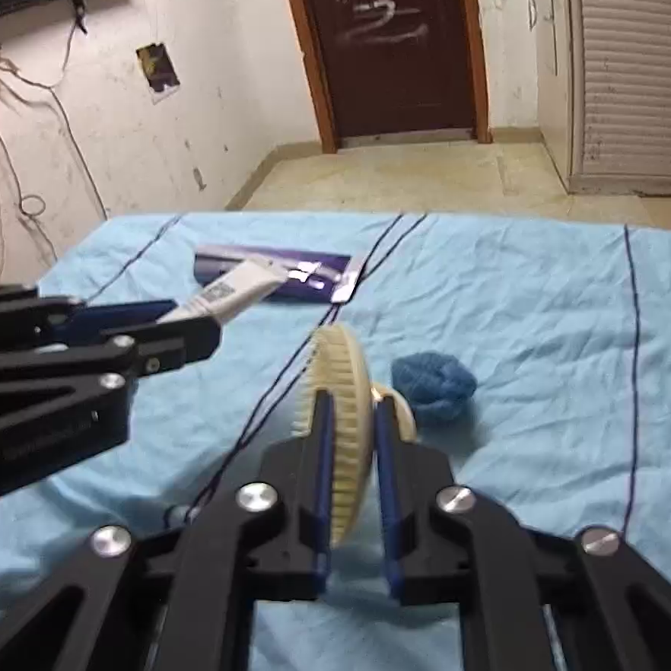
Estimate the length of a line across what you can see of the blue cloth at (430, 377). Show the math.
Real size: about 3.3 cm
Edge pixels: (414, 354), (459, 418)
Size in the image = sqrt((459 - 414)^2 + (418 - 354)^2) = 78 px
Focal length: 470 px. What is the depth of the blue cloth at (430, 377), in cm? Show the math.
Depth = focal length * real size / size in the image = 470 * 3.3 / 78 = 19.9 cm
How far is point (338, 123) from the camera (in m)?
2.44
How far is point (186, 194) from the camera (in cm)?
172.5
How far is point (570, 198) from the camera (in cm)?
173.6
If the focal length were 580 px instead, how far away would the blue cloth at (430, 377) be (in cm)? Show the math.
Depth = focal length * real size / size in the image = 580 * 3.3 / 78 = 24.5 cm
